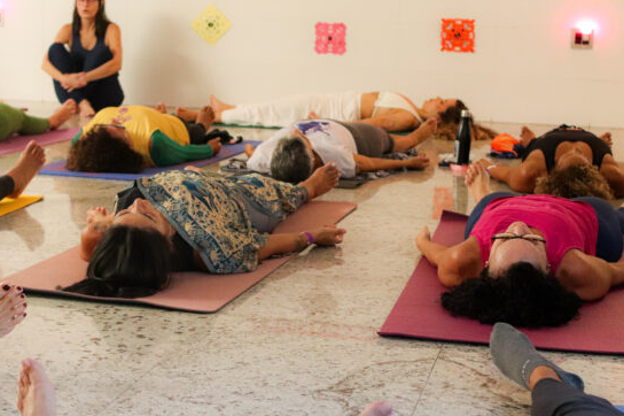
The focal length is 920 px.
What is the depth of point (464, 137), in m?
5.576
